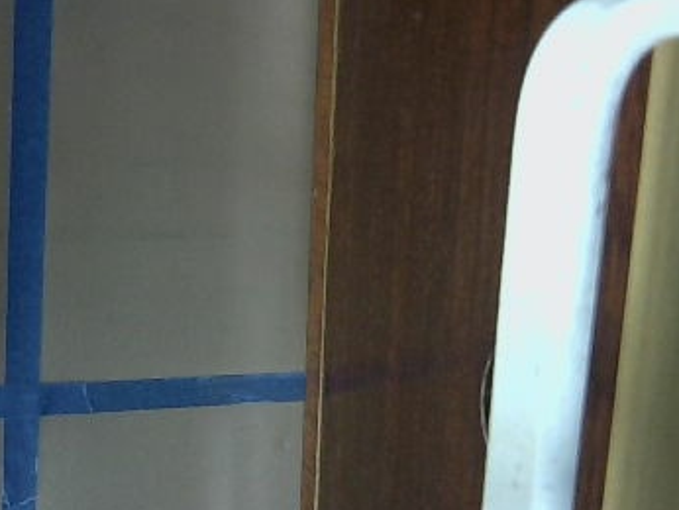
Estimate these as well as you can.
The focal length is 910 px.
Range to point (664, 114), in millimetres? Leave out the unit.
147
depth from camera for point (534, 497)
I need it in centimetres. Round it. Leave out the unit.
14
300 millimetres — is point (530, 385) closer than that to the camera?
Yes
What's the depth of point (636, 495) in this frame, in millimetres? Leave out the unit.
158
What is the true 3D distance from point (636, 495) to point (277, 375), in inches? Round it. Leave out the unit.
6
